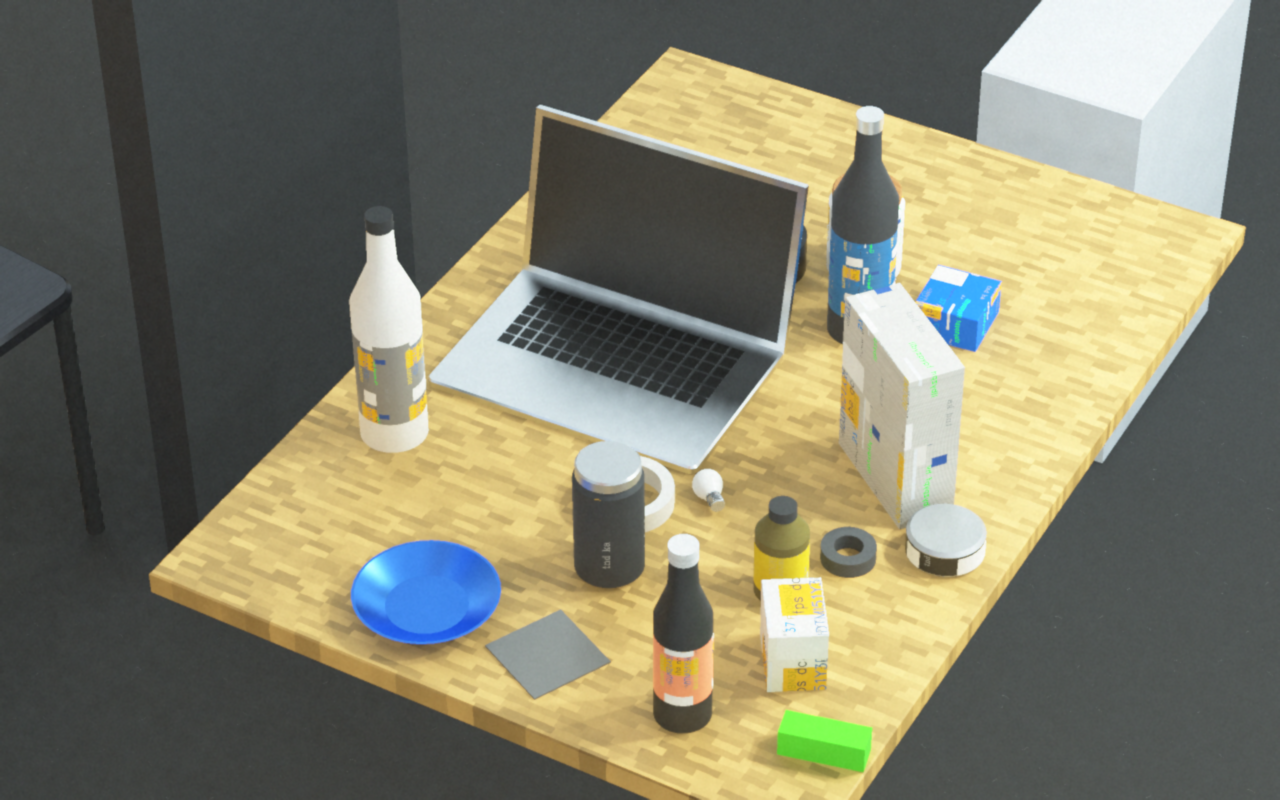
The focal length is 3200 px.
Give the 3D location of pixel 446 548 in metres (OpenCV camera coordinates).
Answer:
(-0.205, 0.158, 3.393)

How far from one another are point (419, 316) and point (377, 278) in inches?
2.92

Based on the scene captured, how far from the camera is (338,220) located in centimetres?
476.1

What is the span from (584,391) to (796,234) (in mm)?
297

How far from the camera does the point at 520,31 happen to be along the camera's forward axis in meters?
5.832

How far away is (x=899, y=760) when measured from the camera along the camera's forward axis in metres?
4.443

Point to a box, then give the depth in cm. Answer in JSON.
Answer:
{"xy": [794, 634], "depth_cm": 320.7}

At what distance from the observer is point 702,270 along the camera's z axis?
365.8 cm

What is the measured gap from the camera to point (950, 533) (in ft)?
11.103

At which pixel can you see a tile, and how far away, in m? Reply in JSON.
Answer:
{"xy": [547, 654], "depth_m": 3.295}

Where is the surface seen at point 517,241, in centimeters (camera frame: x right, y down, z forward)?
(-14.7, -19.0, 383.3)

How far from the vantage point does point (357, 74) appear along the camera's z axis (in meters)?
4.671

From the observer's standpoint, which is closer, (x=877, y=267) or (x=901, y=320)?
(x=901, y=320)

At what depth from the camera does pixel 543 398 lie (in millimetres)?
3592

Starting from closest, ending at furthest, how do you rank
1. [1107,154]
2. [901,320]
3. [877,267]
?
[901,320], [877,267], [1107,154]

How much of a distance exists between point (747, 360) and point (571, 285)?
0.246 m

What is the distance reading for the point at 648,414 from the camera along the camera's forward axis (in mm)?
3570

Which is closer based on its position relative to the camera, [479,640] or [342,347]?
[479,640]

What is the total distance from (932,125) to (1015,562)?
89.95 inches
